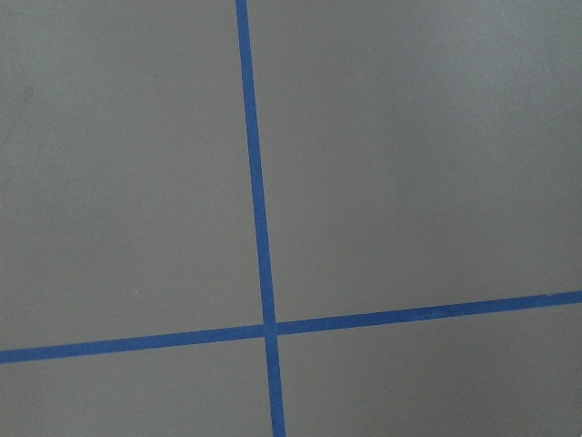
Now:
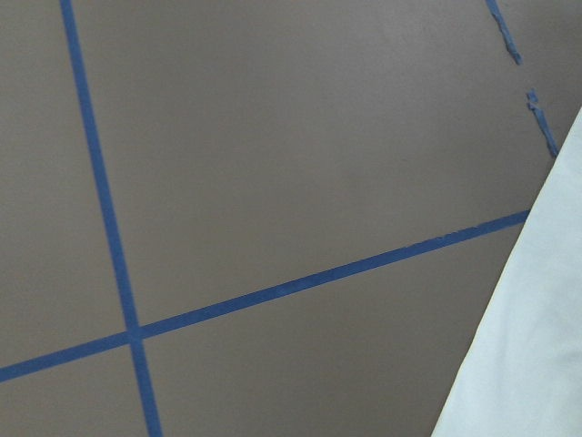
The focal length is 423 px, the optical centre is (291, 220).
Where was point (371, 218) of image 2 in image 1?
[516, 259]
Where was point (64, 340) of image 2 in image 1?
[206, 322]
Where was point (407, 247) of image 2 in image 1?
[549, 295]
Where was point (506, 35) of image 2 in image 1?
out of view
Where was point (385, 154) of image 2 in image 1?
[540, 195]
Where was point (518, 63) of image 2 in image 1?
out of view
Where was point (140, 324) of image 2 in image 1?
[277, 320]
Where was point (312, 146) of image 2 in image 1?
[466, 175]
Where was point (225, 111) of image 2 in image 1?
[384, 126]
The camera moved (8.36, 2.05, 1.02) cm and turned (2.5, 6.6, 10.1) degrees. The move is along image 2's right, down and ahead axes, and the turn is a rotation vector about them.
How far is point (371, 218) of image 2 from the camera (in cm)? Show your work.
In image 1: (516, 259)
Lens distortion: small
With the camera's turn undone = (516, 259) rotated by (-2.5, -6.6, -10.1) degrees = (462, 241)
Parallax in x = 462 - 371 = 91 px
Pixels from centre = 462 - 291 = 171 px
Depth = (focal length · move right - pixels from centre · move ahead) / parallax = (423 · 8.36 - 171 · 1.02) / 91 = (3536.28 - 174.42) / 91 = 3361.86 / 91 = 36.9 cm
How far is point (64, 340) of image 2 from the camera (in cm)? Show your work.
In image 1: (206, 322)
Lens distortion: small
With the camera's turn undone = (206, 322) rotated by (-2.5, -6.6, -10.1) degrees = (175, 363)
Parallax in x = 175 - 64 = 111 px
Pixels from centre = 175 - 291 = -116 px
Depth = (focal length · move right - pixels from centre · move ahead) / parallax = (423 · 8.36 - (-116) · 1.02) / 111 = (3536.28 - (-118.32)) / 111 = 3654.6 / 111 = 32.9 cm
